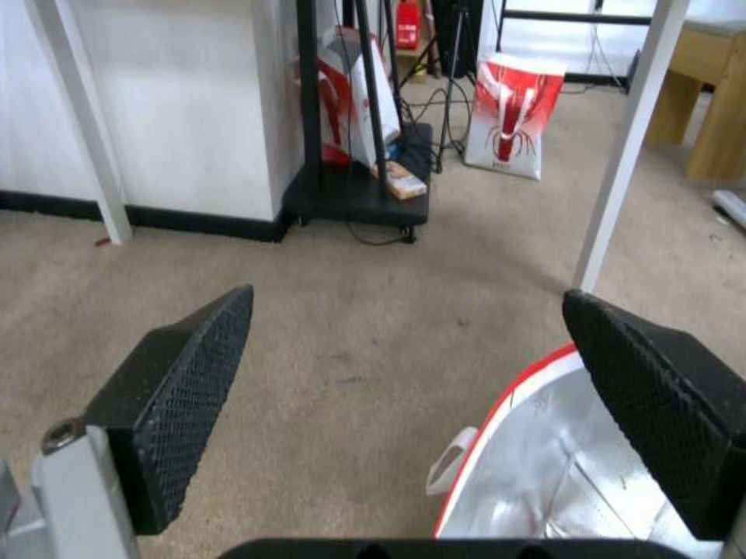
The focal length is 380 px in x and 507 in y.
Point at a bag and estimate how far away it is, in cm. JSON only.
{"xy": [517, 90], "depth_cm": 131.4}
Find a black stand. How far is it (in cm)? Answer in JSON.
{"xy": [325, 191], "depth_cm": 109.8}
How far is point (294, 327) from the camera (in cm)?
81.5
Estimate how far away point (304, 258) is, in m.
1.001
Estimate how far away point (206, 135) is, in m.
0.944
